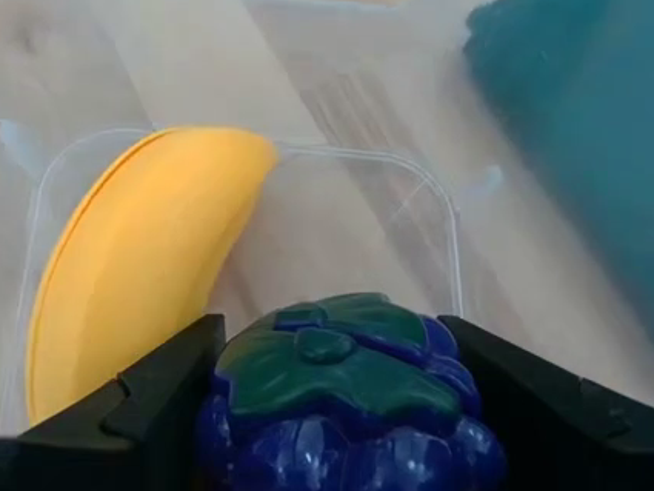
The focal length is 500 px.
the tupperware at (x=450, y=222) depth from viewpoint = 14.8 cm
the banana at (x=142, y=251) distance from the spot at pixel (x=328, y=308) = 3.5 cm
the banana at (x=142, y=251)-to-spot at pixel (x=347, y=174) depth gap = 6.1 cm
larger camera distance the spot at pixel (x=420, y=259) or the spot at pixel (x=270, y=327) = the spot at pixel (x=420, y=259)
